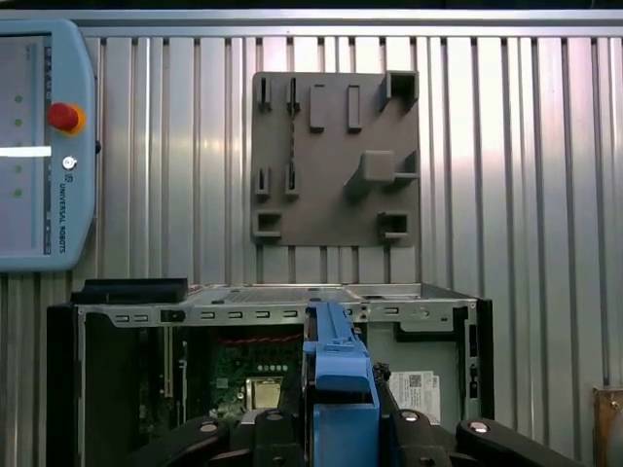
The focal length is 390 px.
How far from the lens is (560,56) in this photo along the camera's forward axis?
497 millimetres

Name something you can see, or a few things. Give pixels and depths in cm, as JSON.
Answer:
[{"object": "blue rail", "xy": [338, 374], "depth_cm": 12.9}, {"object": "teach pendant", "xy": [39, 146], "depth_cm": 44.3}]

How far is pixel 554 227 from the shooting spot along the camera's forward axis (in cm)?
48.8

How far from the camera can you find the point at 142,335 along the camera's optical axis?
45.8cm

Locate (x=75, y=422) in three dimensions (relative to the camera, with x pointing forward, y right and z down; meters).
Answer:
(0.305, -0.188, 0.147)

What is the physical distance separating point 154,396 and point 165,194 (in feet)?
0.802

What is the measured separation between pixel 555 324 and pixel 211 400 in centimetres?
43.7

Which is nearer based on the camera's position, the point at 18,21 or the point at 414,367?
the point at 414,367

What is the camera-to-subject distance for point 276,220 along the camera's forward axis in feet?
1.505

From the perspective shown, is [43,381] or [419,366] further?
[43,381]

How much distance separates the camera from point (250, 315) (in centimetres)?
30.8

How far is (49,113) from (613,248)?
69.4 cm

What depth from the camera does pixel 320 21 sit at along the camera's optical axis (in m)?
0.492

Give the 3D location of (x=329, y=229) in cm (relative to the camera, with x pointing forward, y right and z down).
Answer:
(47.7, 2.4, -1.2)

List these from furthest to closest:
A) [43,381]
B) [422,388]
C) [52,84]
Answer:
[43,381] > [52,84] > [422,388]

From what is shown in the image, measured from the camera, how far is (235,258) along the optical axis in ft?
1.562

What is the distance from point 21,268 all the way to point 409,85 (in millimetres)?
503

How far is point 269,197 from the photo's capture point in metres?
0.469
